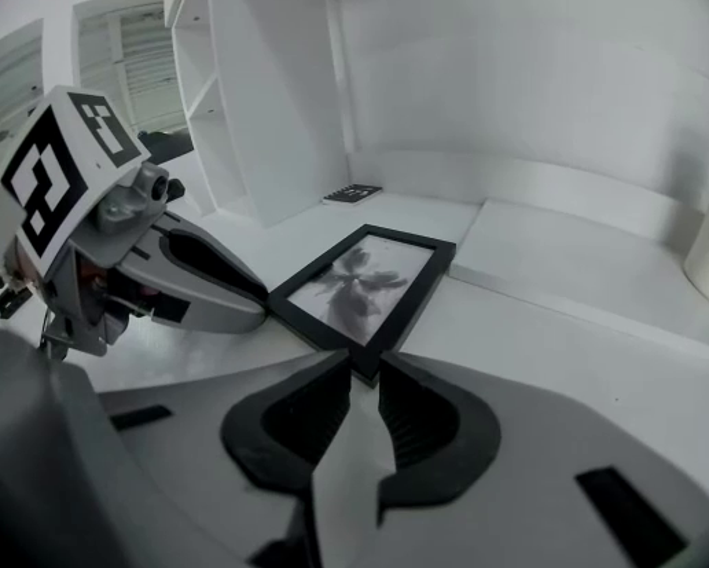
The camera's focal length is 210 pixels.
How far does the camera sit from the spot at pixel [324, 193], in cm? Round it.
39 centimetres, roughly.
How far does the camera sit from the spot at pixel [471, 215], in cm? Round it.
26 centimetres, roughly.
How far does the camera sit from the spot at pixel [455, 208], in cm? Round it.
28 centimetres, roughly.
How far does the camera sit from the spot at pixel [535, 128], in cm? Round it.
18 centimetres, roughly.
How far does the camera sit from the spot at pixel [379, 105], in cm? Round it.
31 centimetres, roughly.
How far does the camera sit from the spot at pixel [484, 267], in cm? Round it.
16 centimetres, roughly.
